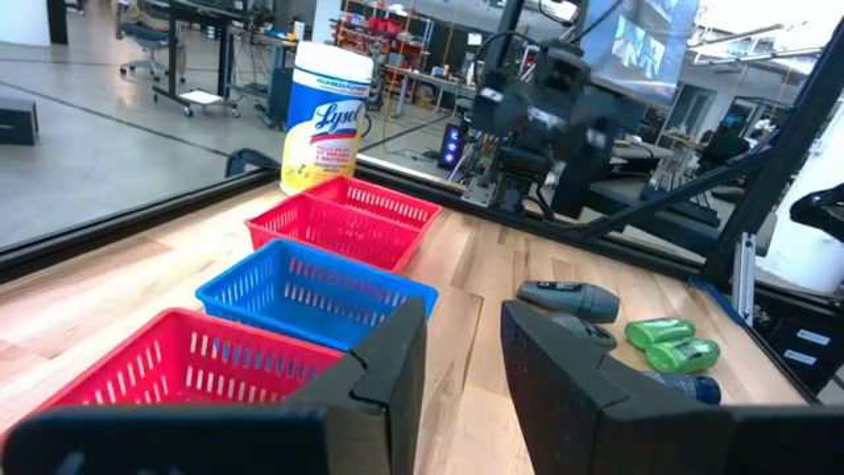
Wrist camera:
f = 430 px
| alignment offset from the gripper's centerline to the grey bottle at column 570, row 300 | right by 160mm, then down by 182mm |
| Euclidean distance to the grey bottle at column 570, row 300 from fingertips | 431mm |
